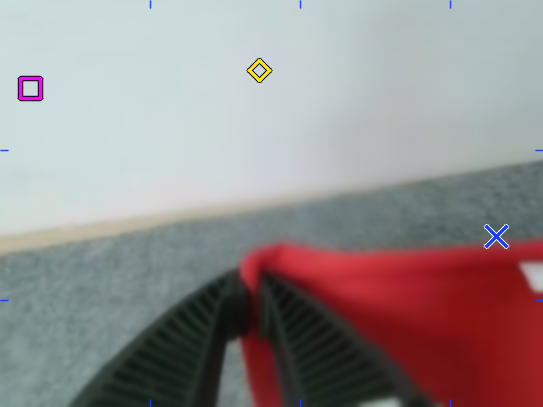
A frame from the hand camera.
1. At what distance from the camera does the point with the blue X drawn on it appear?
30.4 centimetres.
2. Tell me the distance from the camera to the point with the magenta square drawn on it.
28.9 centimetres.
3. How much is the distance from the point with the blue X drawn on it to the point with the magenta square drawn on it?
32.7 centimetres.
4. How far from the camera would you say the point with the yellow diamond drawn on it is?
28.2 centimetres.
